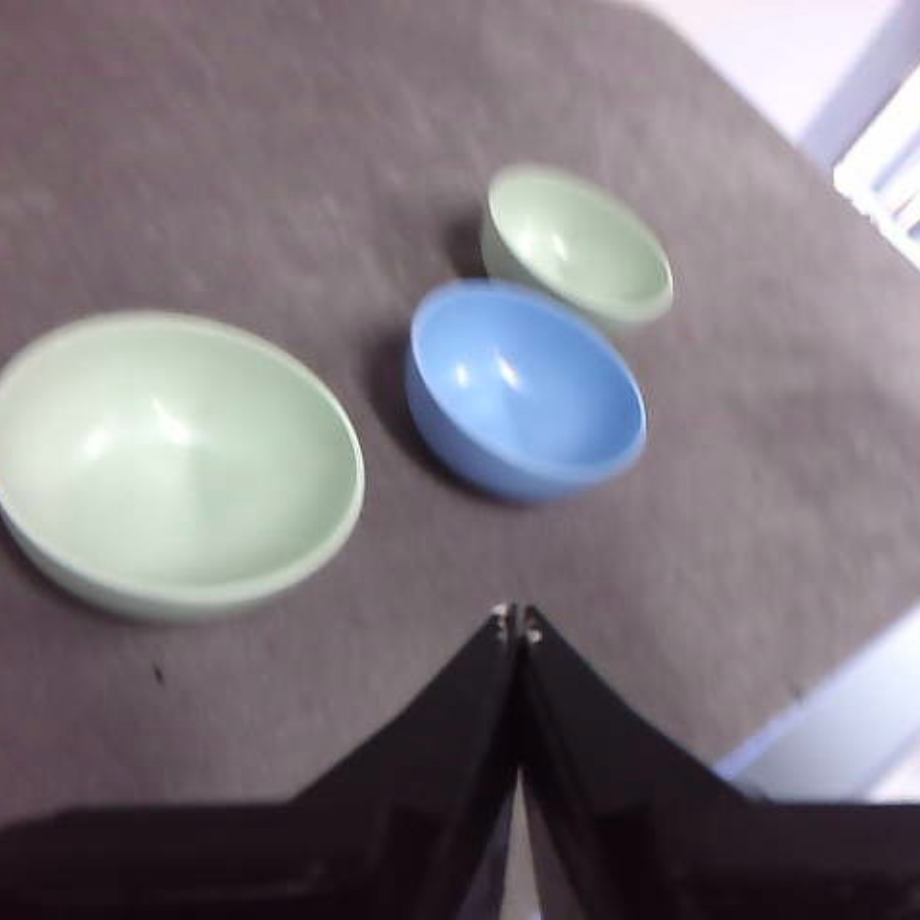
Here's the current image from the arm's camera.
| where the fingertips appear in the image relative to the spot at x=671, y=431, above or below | below |
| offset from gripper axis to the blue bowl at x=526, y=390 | 0.6cm to the right, then 7.2cm down |
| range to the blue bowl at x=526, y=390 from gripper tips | 40.0cm |
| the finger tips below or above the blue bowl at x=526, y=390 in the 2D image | below |
